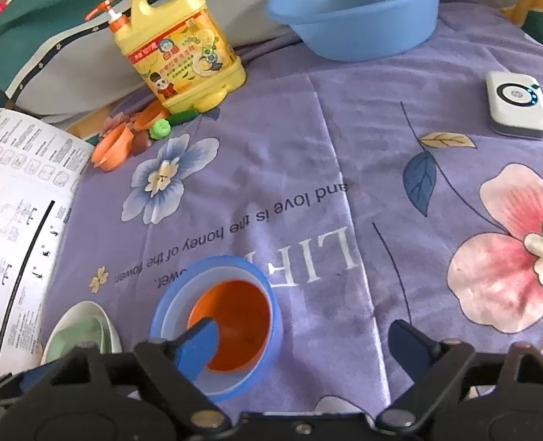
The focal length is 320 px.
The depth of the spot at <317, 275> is 23.6 centimeters.
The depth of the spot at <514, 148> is 20.7 centimeters.
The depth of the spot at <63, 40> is 50.5 centimeters.
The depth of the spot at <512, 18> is 37.6 centimeters.
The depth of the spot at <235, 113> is 43.6 centimeters.
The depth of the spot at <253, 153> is 35.9 centimeters.
